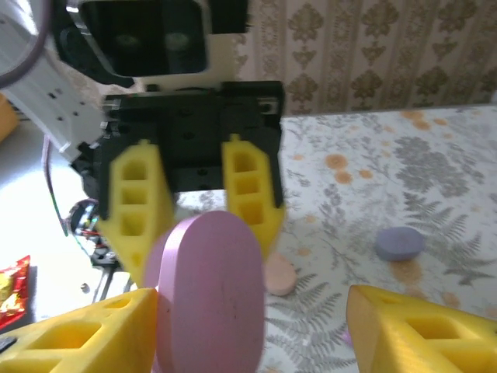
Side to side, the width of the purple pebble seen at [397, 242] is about 60 millimeters.
